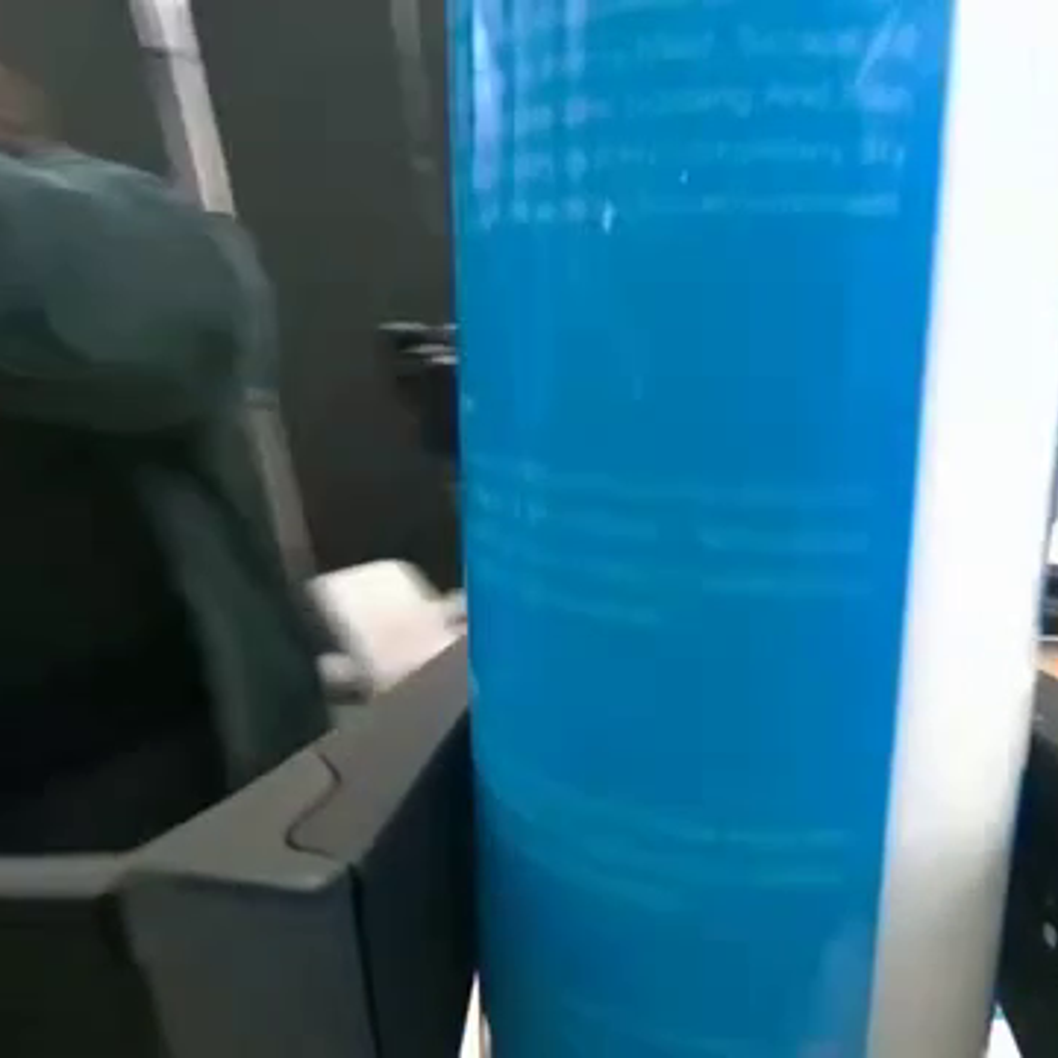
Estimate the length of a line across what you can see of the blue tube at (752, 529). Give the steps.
Real span ≈ 4.4 cm
Endpoints: (465, 529), (1047, 529)
Span in the image = 1047 − 465 = 582 px
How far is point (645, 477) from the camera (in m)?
0.066
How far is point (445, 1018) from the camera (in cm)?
8.0
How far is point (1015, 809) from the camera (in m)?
0.074
